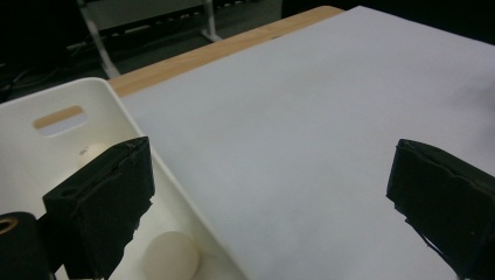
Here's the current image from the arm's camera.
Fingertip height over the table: 5.2 inches.
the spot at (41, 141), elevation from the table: 1.9 inches.
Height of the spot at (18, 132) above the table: 2.6 inches.
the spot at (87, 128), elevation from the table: 1.7 inches.
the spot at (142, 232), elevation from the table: 0.0 inches.
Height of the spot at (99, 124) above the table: 1.8 inches.
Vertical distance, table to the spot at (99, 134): 1.4 inches.
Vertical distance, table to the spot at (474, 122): 0.0 inches.
